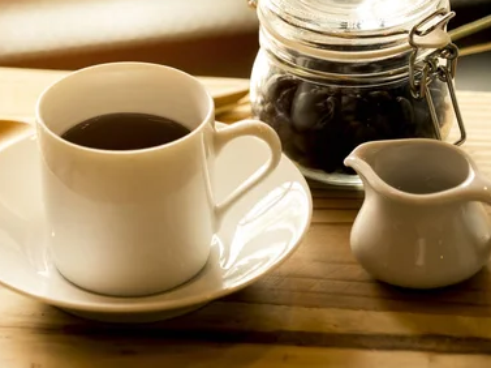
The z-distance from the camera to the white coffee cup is 0.662 m.
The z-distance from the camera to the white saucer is 0.703 m.
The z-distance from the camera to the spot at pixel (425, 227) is 0.694 m.
